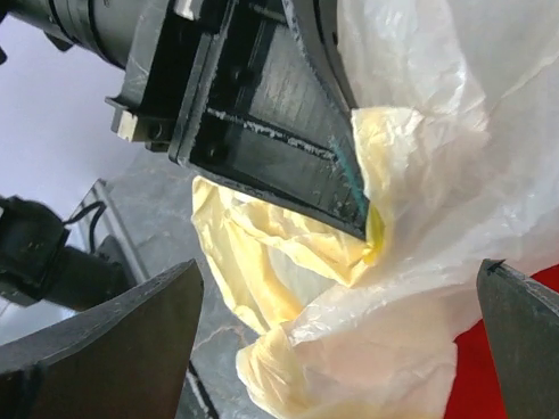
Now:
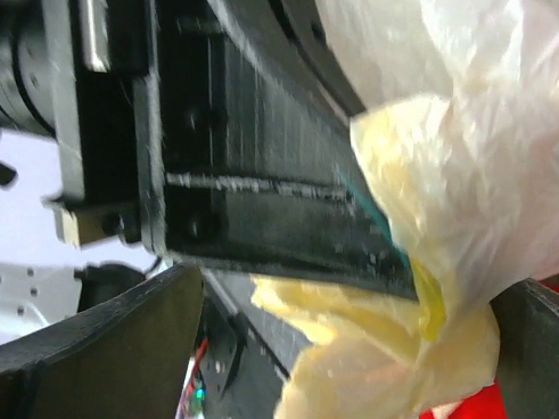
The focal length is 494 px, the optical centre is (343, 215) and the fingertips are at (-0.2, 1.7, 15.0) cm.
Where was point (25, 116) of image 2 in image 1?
[78, 20]
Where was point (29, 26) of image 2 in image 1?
out of view
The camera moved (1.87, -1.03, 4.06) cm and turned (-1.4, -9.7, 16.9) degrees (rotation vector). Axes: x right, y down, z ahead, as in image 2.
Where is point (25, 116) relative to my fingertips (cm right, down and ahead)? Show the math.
Match in image 1: (78, 20)
Lens distortion: small
With the camera's turn undone = (78, 20) rotated by (1.4, 9.7, -16.9) degrees = (133, 90)
Parallax in x = 133 − 25 = 108 px
Pixels from centre = 133 − 343 = -210 px
Depth = (focal length × move right − pixels from centre × move ahead) / parallax = (494 × 1.87 − (-210) × 4.06) / 108 = (923.78 − (-852.6)) / 108 = 1776.38 / 108 = 16.4 cm
Right of the camera = (x − centre x) × depth / focal length = (25 − 343) × 16.4 / 494 = -10.6 cm
Down from the camera = (y − centre y) × depth / focal length = (116 − 215) × 16.4 / 494 = -3.3 cm
Offset = (right, down, depth) − fingertips = (-10.6, -3.3, 16.4) − (-0.2, 1.7, 15.0) = (-10.4, -5.0, 1.4) cm
Would the fingertips close on that exact spot? no
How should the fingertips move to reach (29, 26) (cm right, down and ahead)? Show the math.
Match in image 1: out of view, so can't triangulate
Depth by eye ≈ 14.3 cm
Right of the camera = (x − centre x) × depth / focal length = (29 − 343) × 14.3 / 494 = -9.1 cm
Down from the camera = (y − centre y) × depth / focal length = (26 − 215) × 14.3 / 494 = -5.5 cm
Offset = (right, down, depth) − fingertips = (-9.1, -5.5, 14.3) − (-0.2, 1.7, 15.0) = (-8.9, -7.2, -0.7) cm
Would the fingertips close on that exact spot? no
